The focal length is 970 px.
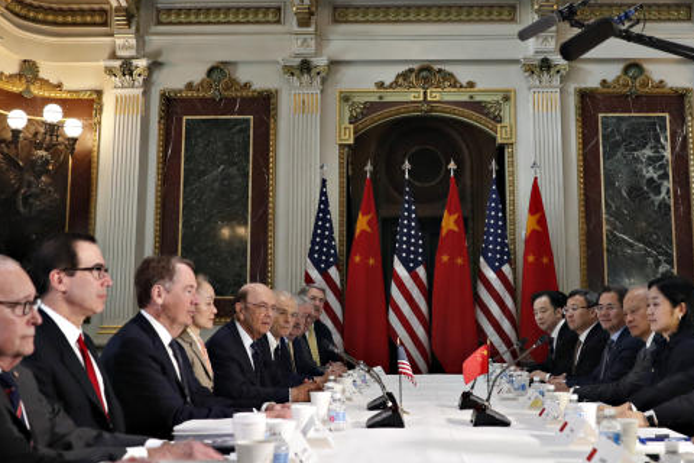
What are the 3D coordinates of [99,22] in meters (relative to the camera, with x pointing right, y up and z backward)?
(-2.45, 2.08, -9.69)

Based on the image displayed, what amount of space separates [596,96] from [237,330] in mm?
5383

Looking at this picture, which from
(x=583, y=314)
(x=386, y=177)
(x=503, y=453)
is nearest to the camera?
(x=503, y=453)

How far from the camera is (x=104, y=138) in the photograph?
9.56m

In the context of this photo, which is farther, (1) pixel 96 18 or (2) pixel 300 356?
(1) pixel 96 18

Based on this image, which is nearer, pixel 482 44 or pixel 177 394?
pixel 177 394

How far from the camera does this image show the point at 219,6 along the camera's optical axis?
31.8ft

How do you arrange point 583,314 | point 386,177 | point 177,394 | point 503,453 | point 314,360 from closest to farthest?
point 503,453 < point 177,394 < point 583,314 < point 314,360 < point 386,177

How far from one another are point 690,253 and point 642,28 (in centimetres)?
221

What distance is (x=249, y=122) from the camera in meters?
9.54

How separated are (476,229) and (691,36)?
295 cm

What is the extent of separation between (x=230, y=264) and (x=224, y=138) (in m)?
1.22

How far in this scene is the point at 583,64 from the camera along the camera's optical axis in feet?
31.0

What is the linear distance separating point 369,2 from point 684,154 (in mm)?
3431

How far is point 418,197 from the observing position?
10548 mm

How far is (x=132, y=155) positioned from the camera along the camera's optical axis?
9.41m

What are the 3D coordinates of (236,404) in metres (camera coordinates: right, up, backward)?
(-0.48, -0.76, -4.41)

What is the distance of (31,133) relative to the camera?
369 inches

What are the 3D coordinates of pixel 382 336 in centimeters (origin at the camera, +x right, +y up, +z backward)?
(34, -98, -926)

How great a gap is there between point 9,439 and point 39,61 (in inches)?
310

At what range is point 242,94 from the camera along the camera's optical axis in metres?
9.58

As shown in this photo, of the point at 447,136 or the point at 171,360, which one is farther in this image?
the point at 447,136

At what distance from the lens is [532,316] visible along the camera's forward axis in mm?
8962
